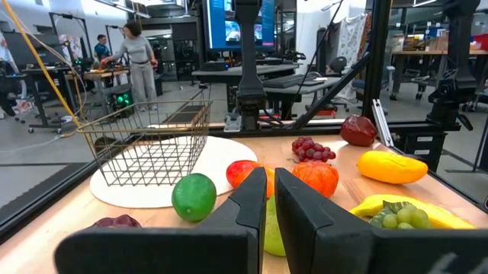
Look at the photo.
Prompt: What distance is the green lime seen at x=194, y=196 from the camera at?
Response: about 35.5 centimeters

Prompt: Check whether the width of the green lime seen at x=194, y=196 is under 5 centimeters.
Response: nope

